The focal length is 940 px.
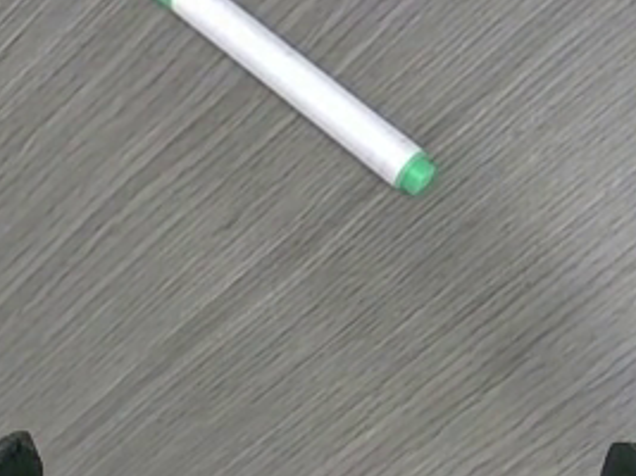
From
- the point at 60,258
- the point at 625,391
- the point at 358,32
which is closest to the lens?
the point at 625,391

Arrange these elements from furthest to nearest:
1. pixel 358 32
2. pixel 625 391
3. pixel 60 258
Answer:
pixel 60 258 → pixel 358 32 → pixel 625 391

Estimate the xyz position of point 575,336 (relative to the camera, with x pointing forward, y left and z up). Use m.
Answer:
(0.263, -0.073, -0.028)

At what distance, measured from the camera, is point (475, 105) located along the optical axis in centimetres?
27.1

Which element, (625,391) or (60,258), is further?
(60,258)

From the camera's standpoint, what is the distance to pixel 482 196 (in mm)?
270

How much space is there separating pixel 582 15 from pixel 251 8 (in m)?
0.096

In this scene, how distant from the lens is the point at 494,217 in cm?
26.9

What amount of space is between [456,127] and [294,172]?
0.050 meters

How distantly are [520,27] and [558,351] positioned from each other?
0.092 metres

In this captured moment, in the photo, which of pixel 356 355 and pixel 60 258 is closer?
pixel 356 355

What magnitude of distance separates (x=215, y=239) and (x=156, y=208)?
21 mm

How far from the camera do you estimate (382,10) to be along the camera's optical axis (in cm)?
27.8

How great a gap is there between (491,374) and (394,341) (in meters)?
0.030

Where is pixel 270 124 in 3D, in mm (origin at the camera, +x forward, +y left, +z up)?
(285, 14, 33)

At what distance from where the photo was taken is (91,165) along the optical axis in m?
0.298

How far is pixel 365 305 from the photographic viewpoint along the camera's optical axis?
0.277m

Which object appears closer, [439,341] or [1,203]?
[439,341]

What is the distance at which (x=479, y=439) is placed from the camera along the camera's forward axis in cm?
26.8

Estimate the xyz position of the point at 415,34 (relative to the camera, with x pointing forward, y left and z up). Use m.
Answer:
(0.276, -0.028, 0.058)

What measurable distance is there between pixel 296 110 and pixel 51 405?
4.82 inches

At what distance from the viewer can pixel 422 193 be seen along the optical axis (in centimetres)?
27.4

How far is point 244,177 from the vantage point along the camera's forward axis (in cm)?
28.7
